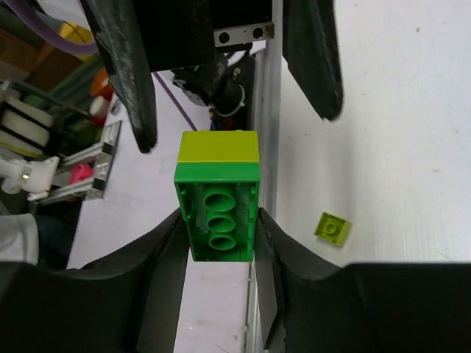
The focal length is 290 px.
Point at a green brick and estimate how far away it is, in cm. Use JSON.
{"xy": [333, 229], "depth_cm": 34.7}
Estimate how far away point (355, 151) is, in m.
0.377
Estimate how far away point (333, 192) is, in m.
0.378
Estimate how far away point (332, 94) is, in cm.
10.8
